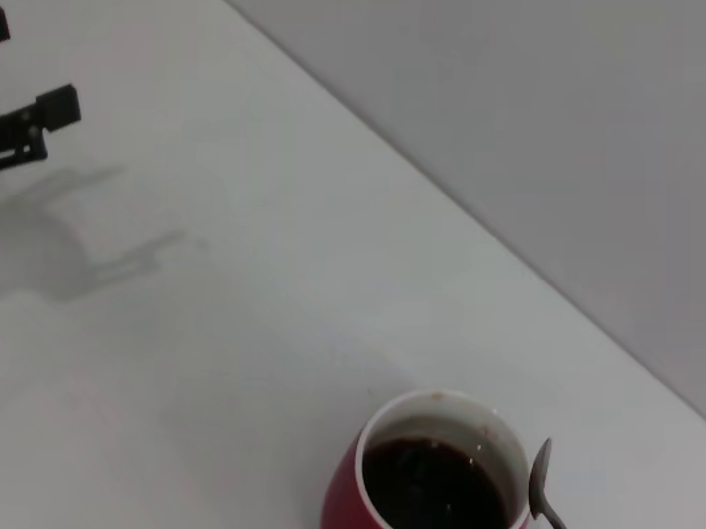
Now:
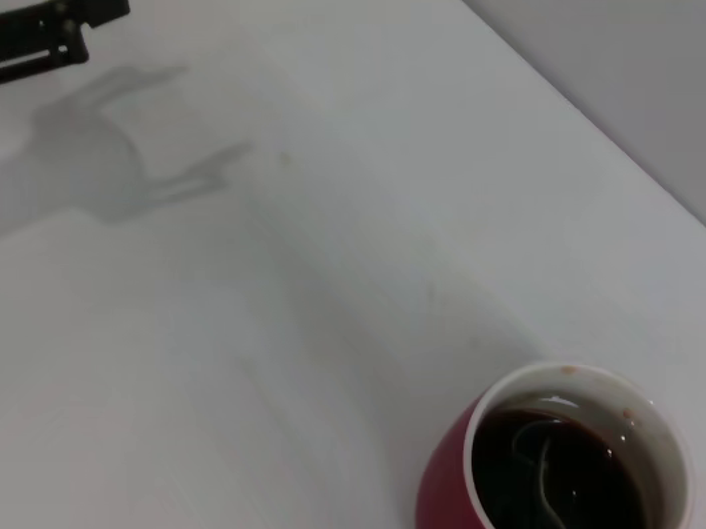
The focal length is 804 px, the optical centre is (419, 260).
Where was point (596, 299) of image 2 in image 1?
[471, 353]
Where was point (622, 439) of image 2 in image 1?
[479, 448]
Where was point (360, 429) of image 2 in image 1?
[274, 464]
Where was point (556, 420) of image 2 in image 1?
[429, 444]
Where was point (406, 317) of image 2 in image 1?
[314, 372]
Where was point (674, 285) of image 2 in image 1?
[535, 341]
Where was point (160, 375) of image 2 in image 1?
[102, 425]
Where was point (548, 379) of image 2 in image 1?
[422, 405]
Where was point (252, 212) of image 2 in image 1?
[180, 289]
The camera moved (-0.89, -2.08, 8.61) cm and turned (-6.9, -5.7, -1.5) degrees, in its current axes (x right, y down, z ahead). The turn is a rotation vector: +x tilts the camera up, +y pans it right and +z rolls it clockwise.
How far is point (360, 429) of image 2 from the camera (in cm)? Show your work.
Match in image 1: (274, 464)
Lens distortion: small
With the camera's turn undone = (274, 464) rotated by (6.9, 5.7, 1.5) degrees = (354, 359)
Disparity in y = 359 - 429 = -70 px
Pixels from centre = 359 - 260 = 99 px
Depth = (focal length × move down - pixels from centre × move ahead) / disparity = (804 × (-2.08) - 99 × 8.61) / (-70) = (-1672.32 - 852.39) / (-70) = -2524.71 / (-70) = 36.1 cm
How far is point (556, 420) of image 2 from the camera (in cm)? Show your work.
Match in image 1: (429, 444)
Lens distortion: small
With the camera's turn undone = (429, 444) rotated by (6.9, 5.7, 1.5) degrees = (505, 346)
Disparity in y = 346 - 420 = -74 px
Pixels from centre = 346 - 260 = 86 px
Depth = (focal length × move down - pixels from centre × move ahead) / disparity = (804 × (-2.08) - 86 × 8.61) / (-74) = (-1672.32 - 740.46) / (-74) = -2412.78 / (-74) = 32.6 cm
